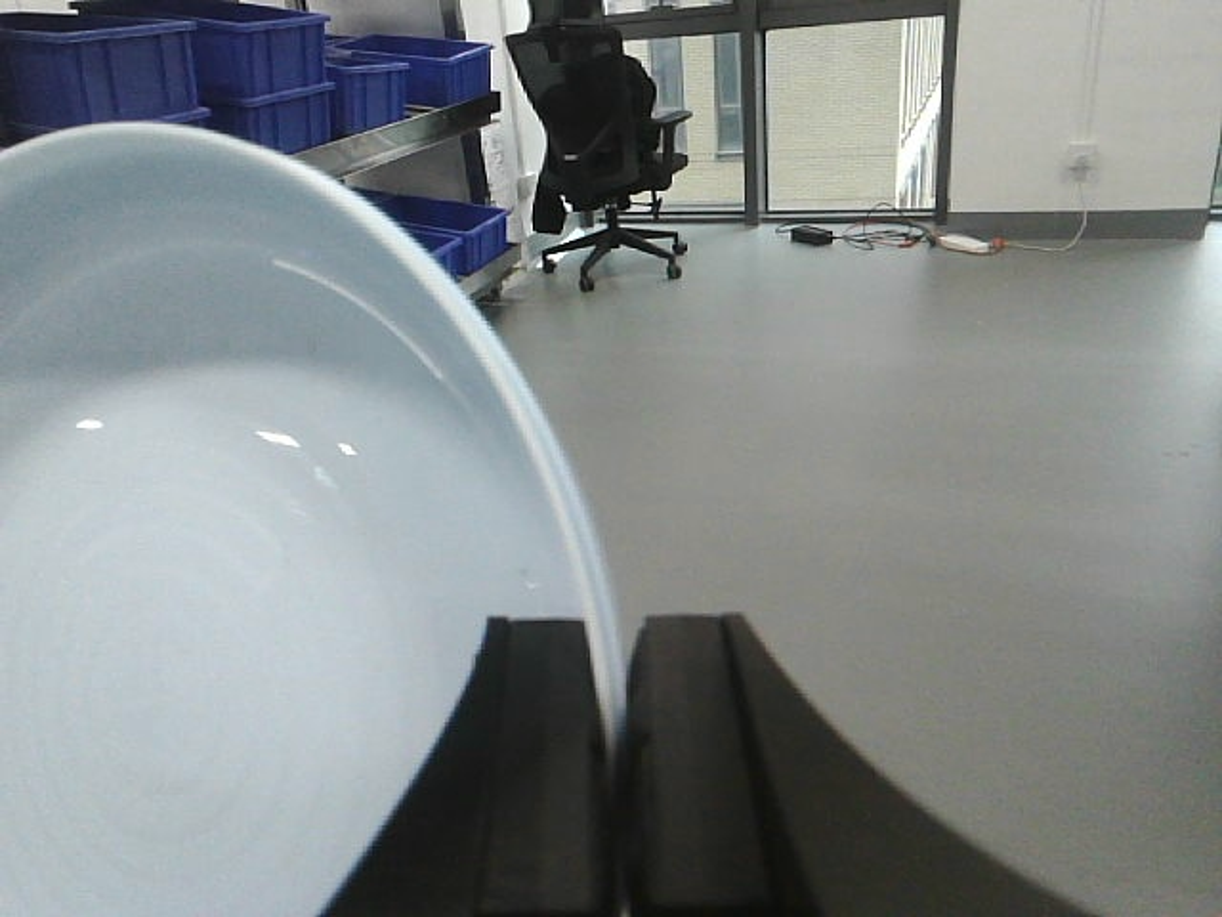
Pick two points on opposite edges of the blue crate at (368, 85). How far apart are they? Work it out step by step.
Real size: about 17.9 cm
Endpoints: (368, 58), (368, 128)
Size in pixels = 128 - 58 = 70 px
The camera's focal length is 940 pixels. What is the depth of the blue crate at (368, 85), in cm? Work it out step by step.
Depth = focal length * real size / size in pixels = 940 * 17.9 / 70 = 240.4 cm
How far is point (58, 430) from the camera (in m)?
0.174
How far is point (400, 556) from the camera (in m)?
0.162
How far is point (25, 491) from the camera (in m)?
0.174
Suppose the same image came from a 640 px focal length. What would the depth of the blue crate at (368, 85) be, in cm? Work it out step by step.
Depth = focal length * real size / size in pixels = 640 * 17.9 / 70 = 163.7 cm
